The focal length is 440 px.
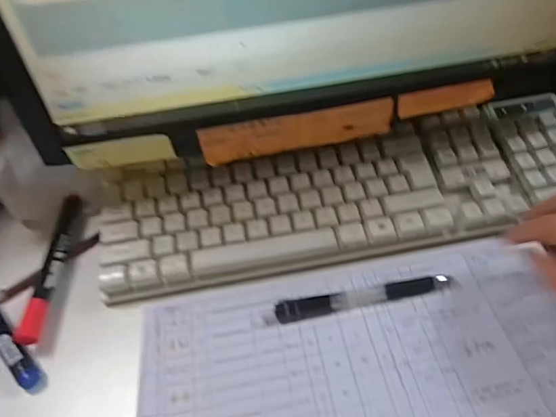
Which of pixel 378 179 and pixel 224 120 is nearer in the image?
pixel 224 120

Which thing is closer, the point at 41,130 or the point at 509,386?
the point at 509,386

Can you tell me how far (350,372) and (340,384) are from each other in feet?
0.04

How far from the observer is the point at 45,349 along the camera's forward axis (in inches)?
13.48

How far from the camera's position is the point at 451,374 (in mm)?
293

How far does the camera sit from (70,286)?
0.37 metres

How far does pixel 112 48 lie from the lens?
29.3 centimetres

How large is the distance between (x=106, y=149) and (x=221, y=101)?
3.83 inches

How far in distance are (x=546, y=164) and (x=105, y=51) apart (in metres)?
0.36

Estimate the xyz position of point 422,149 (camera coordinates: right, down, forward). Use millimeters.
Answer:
(127, -52, 385)

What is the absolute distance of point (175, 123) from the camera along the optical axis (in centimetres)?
33.4

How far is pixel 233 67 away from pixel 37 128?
14.9cm

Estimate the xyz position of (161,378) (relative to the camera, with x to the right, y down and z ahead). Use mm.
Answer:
(-81, 118, 307)

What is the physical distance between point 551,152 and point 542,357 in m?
0.18

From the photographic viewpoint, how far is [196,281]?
1.146ft

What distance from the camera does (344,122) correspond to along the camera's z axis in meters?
0.35

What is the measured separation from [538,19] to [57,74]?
0.35m

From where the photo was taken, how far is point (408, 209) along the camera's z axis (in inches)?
14.01

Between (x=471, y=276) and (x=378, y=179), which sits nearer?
(x=471, y=276)

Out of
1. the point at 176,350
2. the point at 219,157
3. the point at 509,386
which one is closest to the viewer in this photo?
the point at 509,386

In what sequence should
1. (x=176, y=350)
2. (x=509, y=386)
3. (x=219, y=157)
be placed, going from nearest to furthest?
(x=509, y=386) < (x=176, y=350) < (x=219, y=157)

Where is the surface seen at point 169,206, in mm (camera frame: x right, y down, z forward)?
(-91, -1, 373)

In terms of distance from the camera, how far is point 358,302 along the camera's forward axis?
332 mm
